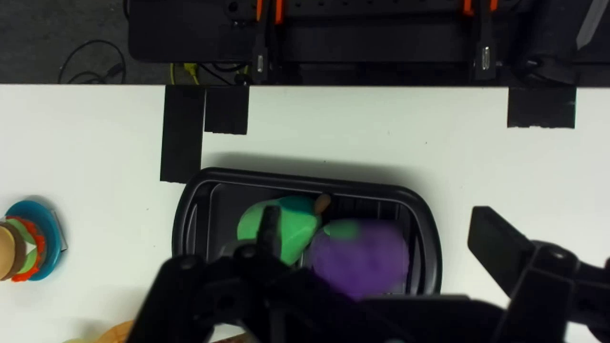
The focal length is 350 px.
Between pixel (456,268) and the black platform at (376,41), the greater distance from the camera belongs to the black platform at (376,41).
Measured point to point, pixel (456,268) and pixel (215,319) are 274 millimeters apart.
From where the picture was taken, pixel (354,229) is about 286 millimeters away.
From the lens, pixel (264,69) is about 360 millimeters away.
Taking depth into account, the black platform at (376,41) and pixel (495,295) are 277 millimeters apart.
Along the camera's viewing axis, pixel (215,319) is 113 millimeters out.
